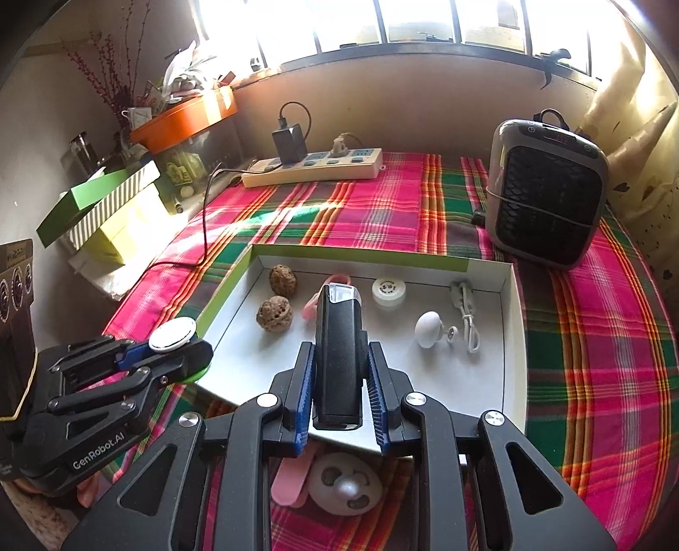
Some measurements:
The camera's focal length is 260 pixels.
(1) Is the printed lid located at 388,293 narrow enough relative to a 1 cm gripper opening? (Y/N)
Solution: N
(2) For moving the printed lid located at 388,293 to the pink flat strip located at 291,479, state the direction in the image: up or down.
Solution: down
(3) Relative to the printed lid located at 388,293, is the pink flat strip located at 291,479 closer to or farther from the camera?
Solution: closer
